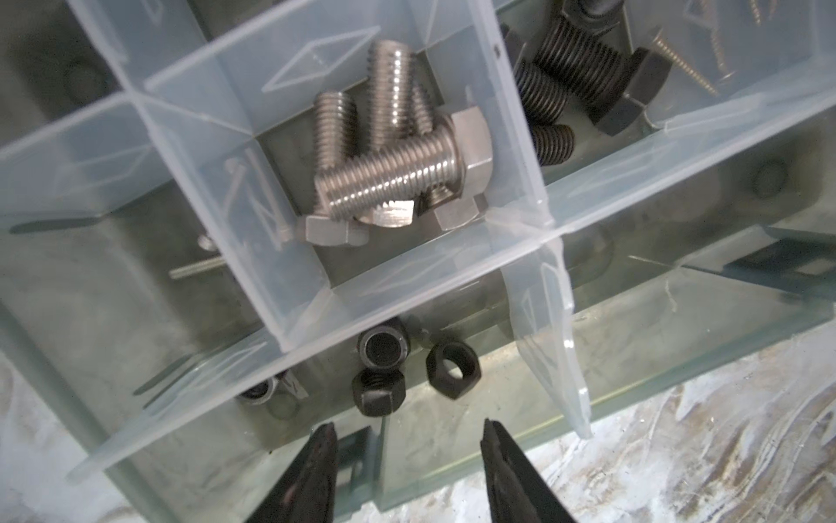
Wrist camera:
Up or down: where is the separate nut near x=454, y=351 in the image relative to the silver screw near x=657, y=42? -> down
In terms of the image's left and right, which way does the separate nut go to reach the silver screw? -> right
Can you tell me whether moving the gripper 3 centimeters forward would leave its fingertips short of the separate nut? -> Yes
